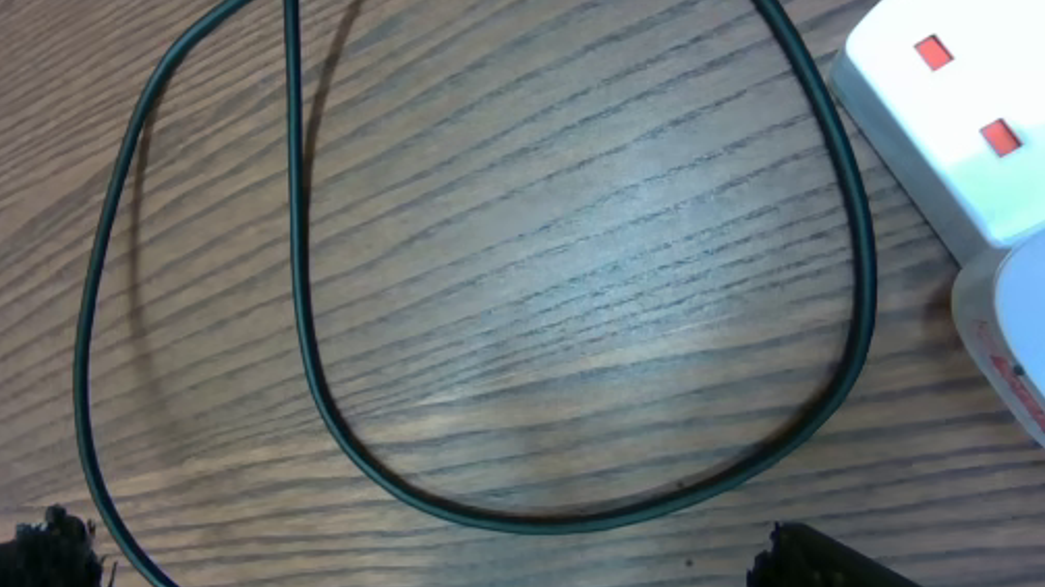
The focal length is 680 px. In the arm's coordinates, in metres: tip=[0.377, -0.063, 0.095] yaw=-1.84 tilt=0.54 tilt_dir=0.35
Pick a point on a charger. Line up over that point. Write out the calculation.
Charger: at (971, 75)
Where the gripper would land: (564, 432)
Offset right in the image: about 0.088 m
Offset up in the image: about 0.084 m
Image right, in the arm's axes = (cos(yaw), sin(yaw)) = (cos(-1.84), sin(-1.84)) = (-0.266, -0.964)
Image up, in the arm's axes = (-sin(yaw), cos(yaw)) = (0.964, -0.266)
Move = offset right * image right + offset up * image up = 0.088 * (-0.266, -0.964) + 0.084 * (0.964, -0.266) = (0.058, -0.107) m
New position = tip + move = (0.377, -0.063) + (0.058, -0.107) = (0.435, -0.170) m
Distance to move = sqrt(0.058^2 + (-0.107)^2) = 0.122 m
Lined up before moving (within 0.02 m)? 0.122 >= 0.02, so no
